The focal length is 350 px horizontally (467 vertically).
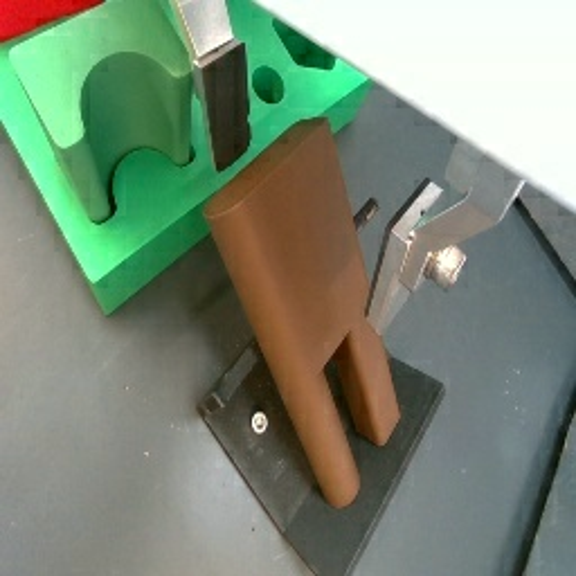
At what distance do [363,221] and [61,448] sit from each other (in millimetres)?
190

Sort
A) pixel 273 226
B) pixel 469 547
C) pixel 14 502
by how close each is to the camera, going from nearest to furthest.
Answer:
pixel 273 226, pixel 14 502, pixel 469 547

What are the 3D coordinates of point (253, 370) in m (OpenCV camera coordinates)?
(-0.018, 0.039, 0.222)

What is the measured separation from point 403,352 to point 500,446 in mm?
102

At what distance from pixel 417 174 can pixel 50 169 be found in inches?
11.07

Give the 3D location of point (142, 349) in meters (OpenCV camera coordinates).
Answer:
(-0.084, 0.028, 0.212)

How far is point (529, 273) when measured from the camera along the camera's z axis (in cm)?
33.8

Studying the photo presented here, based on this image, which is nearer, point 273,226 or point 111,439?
point 273,226

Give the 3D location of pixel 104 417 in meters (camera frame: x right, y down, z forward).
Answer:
(-0.100, 0.055, 0.197)

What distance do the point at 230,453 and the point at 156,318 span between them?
77mm

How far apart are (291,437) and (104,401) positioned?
0.366 ft

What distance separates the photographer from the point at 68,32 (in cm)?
13.7

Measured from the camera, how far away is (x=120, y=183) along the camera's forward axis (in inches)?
7.11

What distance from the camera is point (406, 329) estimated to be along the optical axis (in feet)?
0.91

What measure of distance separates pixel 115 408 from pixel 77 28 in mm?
144

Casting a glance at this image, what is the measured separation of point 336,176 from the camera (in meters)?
0.16

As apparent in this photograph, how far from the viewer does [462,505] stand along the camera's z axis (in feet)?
0.85

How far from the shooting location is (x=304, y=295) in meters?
0.15

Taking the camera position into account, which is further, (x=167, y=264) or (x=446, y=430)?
(x=446, y=430)

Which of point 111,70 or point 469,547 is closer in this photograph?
point 111,70

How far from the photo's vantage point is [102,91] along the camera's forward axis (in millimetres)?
147

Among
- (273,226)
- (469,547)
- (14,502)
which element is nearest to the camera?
(273,226)

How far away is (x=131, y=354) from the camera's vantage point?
8.23 inches
